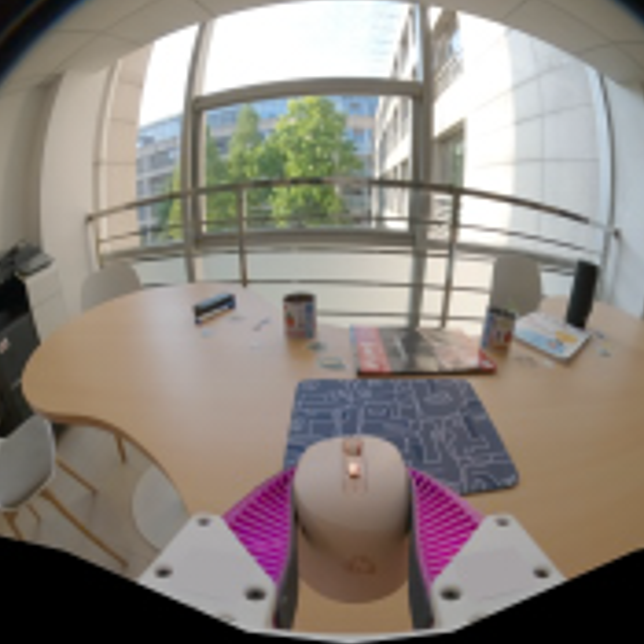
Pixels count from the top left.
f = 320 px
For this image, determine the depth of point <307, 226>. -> It's roughly 198.5 centimetres from the lens.
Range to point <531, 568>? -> About 5.4 centimetres.
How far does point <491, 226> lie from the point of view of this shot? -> Maybe 183.9 centimetres.
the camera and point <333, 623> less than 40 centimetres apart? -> Yep.
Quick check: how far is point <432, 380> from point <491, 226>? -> Roughly 175.1 centimetres.
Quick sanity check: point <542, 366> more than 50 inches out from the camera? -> Nope.
